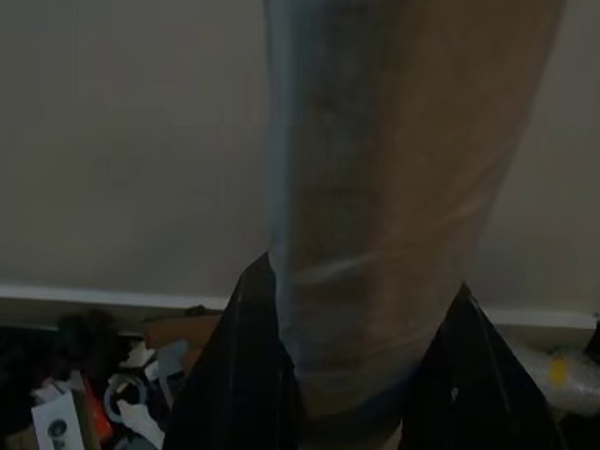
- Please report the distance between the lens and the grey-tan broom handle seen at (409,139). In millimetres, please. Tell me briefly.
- The depth of the grey-tan broom handle seen at (409,139) is 58 mm.
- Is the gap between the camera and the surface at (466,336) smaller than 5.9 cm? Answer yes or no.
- No
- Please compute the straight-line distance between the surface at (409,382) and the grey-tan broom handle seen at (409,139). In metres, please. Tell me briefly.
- From the surface at (409,382) to the grey-tan broom handle seen at (409,139) it is 0.032 m.
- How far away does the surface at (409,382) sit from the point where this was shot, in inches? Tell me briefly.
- The estimated depth of the surface at (409,382) from the camera is 3.0 in.
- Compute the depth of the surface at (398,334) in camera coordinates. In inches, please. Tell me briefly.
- From the lens, the surface at (398,334) is about 2.7 in away.
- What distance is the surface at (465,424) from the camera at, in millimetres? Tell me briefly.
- The z-distance from the camera to the surface at (465,424) is 65 mm.
